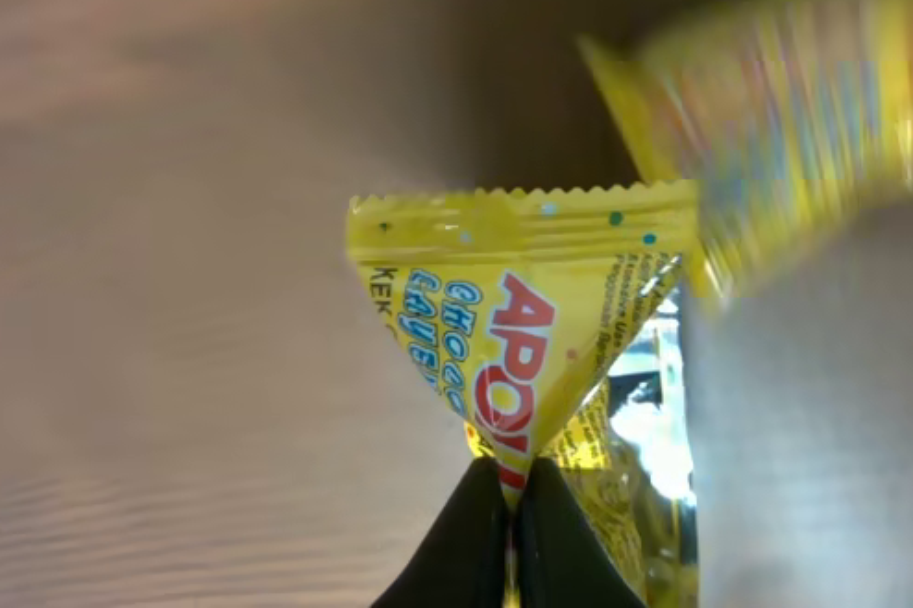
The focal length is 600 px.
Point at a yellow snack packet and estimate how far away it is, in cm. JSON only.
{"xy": [518, 278], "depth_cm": 8.3}
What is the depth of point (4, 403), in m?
0.195
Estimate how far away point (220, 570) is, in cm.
19.9
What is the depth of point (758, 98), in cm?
12.1
